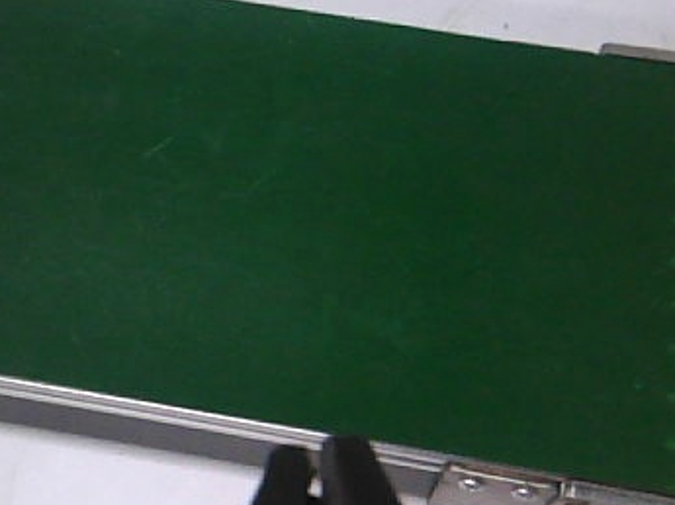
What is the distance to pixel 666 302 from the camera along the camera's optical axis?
30.4 cm

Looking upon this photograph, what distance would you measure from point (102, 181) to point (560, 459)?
0.552 ft

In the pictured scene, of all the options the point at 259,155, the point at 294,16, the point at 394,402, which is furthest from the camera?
the point at 294,16

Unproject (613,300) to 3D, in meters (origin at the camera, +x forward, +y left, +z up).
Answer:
(0.303, -0.086, -0.015)

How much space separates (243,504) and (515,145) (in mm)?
158

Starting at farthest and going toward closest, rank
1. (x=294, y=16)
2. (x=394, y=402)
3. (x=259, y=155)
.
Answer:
(x=294, y=16) > (x=259, y=155) > (x=394, y=402)

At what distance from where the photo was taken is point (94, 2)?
0.341 metres

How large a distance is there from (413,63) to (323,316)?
3.83 inches

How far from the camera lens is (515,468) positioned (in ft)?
0.928

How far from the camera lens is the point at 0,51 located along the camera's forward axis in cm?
33.3

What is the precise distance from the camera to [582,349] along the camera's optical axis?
297mm

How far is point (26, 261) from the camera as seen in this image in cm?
30.4

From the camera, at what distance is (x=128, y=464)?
0.348 m

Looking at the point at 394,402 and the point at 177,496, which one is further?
the point at 177,496

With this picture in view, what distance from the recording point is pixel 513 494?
29.3 cm

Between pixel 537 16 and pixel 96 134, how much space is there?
209 millimetres

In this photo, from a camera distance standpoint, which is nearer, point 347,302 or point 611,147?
point 347,302

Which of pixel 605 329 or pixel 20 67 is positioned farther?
pixel 20 67

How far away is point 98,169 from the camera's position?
12.47 inches

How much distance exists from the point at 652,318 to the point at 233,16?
0.174 metres

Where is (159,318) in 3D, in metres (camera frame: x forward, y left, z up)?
(0.297, 0.055, -0.020)

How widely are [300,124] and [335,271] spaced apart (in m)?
0.054

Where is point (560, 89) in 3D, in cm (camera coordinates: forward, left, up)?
(33.2, -7.6, 5.6)
